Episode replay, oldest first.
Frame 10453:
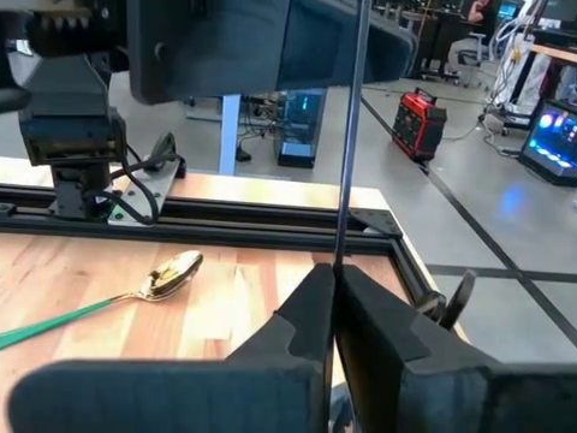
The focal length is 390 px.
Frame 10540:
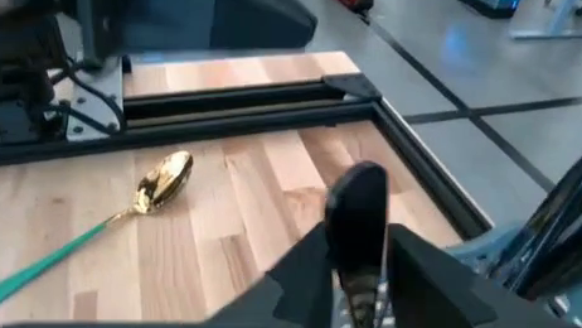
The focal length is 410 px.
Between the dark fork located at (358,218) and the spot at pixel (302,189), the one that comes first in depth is the dark fork located at (358,218).
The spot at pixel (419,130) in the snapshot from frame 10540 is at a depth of 1.81 metres.
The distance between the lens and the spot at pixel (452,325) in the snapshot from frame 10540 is 0.06 metres.
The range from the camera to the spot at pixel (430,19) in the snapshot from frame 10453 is 5.05 metres.
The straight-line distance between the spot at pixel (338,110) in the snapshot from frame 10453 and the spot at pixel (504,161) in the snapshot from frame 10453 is 1.56 metres.
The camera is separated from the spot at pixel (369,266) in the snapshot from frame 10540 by 0.10 metres.
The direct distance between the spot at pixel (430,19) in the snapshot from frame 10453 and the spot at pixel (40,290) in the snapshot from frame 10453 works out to 5.78 metres.
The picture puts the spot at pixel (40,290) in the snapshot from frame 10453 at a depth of 0.37 metres.
